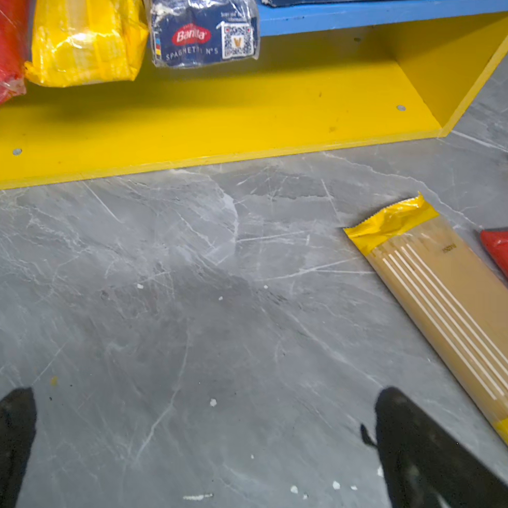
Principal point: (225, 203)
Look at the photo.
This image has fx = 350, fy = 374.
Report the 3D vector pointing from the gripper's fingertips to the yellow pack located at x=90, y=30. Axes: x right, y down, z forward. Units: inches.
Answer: (-2.5, -5.7, 3.9)
